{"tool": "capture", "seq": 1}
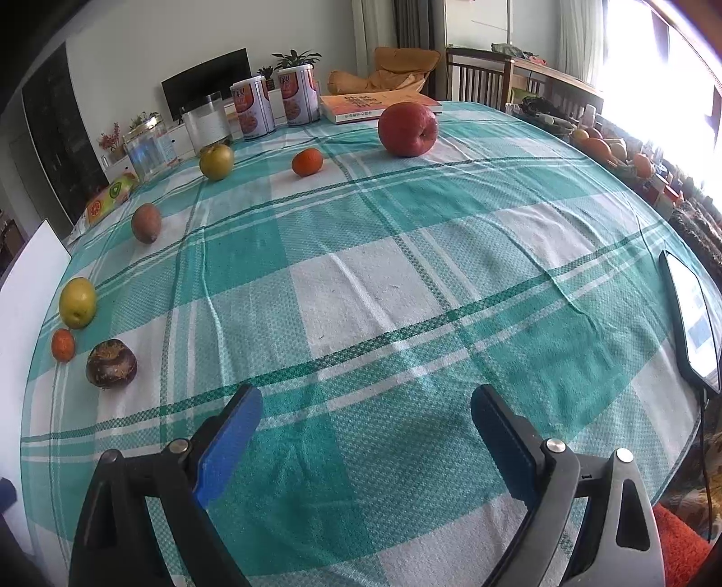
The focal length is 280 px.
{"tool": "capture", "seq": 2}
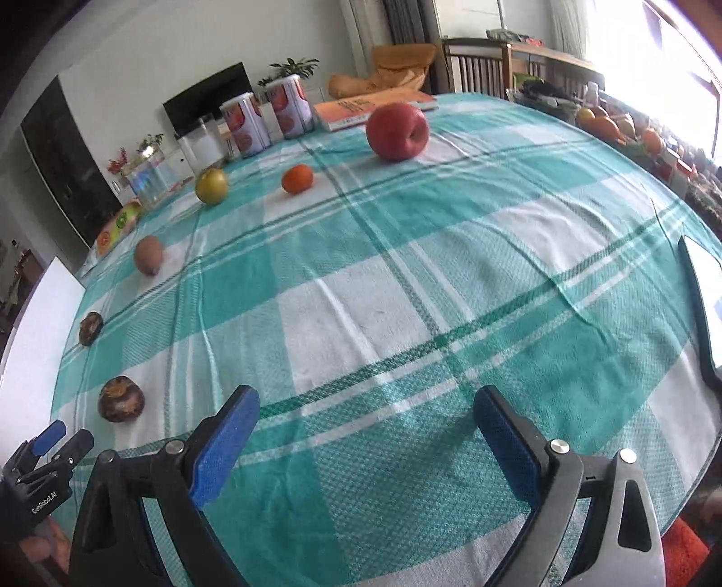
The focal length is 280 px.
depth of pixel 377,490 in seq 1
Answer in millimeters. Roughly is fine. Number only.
99
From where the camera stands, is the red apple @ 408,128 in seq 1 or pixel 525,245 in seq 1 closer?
pixel 525,245 in seq 1
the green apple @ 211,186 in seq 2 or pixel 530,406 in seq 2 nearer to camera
pixel 530,406 in seq 2
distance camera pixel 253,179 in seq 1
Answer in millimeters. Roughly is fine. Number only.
281
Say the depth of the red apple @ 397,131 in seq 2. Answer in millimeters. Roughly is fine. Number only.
230
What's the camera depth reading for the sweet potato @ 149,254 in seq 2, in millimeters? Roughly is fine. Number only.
231
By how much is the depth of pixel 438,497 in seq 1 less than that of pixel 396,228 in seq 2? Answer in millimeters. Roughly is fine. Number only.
105
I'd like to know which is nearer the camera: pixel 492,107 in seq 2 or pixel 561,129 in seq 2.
pixel 561,129 in seq 2
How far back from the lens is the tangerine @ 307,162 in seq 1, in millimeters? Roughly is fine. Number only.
253
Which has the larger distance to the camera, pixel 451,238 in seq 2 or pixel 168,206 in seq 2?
pixel 168,206 in seq 2
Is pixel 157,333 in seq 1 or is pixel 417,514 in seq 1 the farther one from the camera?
pixel 157,333 in seq 1
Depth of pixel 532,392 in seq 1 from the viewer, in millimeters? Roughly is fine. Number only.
117
